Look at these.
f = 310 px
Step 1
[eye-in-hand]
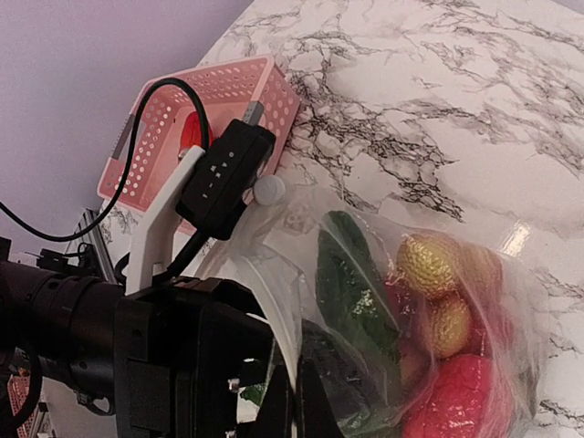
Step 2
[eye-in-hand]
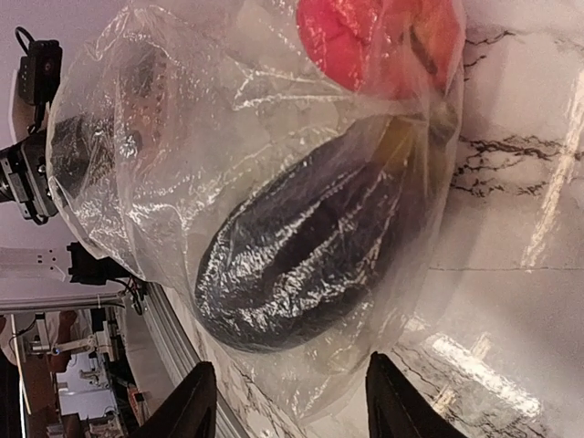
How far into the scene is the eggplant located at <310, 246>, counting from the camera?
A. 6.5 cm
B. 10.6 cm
B. 10.6 cm

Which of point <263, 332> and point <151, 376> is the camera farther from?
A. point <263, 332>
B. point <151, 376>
B. point <151, 376>

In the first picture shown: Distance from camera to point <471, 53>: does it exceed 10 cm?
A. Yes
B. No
A. Yes

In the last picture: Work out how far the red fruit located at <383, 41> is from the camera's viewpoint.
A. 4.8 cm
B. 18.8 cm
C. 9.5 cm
C. 9.5 cm

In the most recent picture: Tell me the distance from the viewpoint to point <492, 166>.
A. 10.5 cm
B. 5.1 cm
A. 10.5 cm

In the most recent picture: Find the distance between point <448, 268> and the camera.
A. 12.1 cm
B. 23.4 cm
A. 12.1 cm

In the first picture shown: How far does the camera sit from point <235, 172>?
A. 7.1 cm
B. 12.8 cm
B. 12.8 cm

